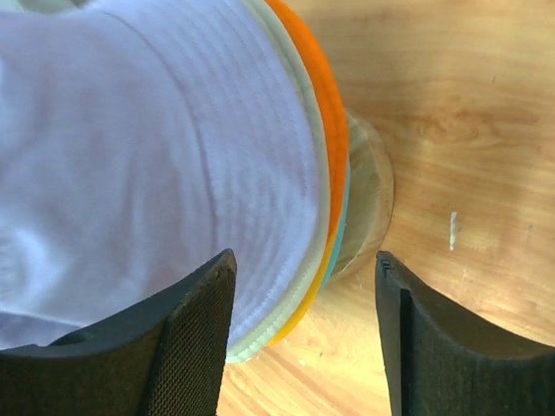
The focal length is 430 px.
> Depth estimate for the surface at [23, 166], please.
0.155 m
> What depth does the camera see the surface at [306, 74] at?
0.207 m
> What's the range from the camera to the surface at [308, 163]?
0.198 m
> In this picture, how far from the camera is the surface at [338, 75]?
0.365 m
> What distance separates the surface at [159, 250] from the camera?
0.181 m
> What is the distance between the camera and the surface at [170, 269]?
0.186 m
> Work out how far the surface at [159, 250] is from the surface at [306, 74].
0.106 m
